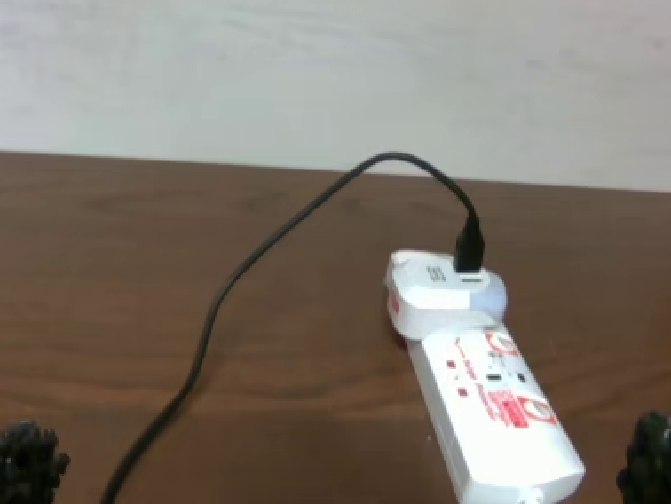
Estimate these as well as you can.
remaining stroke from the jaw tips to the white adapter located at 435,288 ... 23.5 centimetres
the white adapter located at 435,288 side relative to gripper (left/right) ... Right
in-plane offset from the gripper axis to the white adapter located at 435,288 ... 6.3 centimetres right, then 8.5 centimetres down
